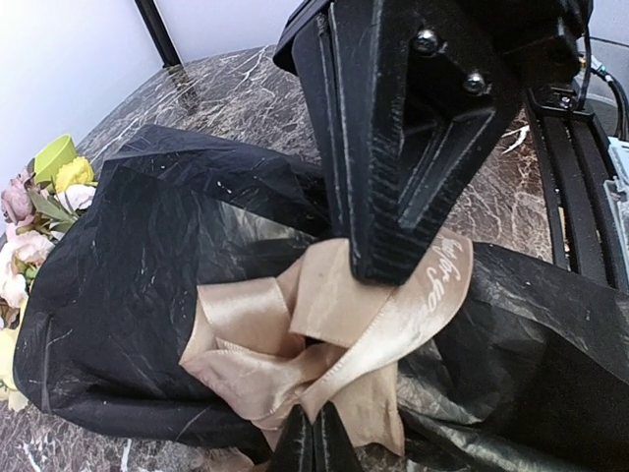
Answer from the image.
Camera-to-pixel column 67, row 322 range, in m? 0.167 m.
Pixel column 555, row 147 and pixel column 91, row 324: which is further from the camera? Pixel column 555, row 147.
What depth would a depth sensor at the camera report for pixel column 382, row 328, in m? 0.085 m.
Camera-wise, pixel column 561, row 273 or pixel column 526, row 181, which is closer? Pixel column 561, row 273.
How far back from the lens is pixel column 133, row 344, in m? 0.131 m.
